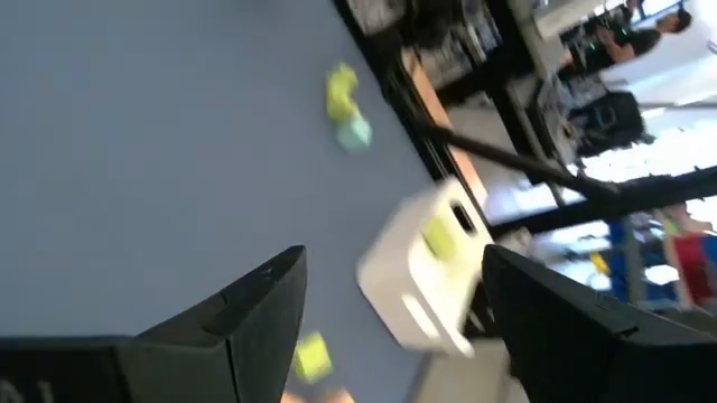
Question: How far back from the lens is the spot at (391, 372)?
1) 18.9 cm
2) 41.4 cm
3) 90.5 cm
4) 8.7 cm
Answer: 2

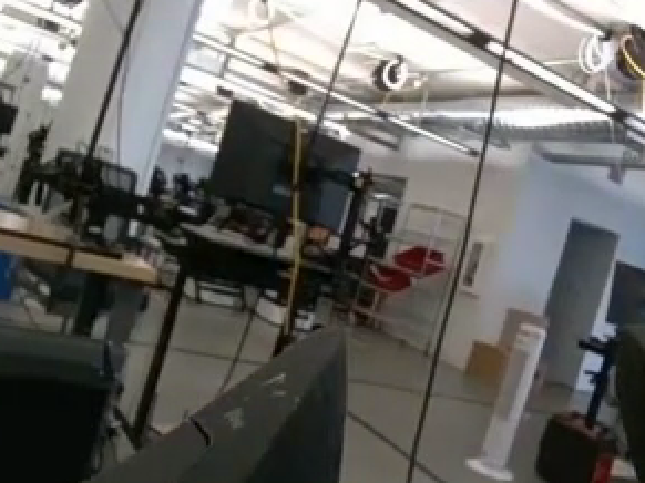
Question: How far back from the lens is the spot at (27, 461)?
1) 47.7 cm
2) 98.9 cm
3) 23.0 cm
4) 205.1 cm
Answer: 4

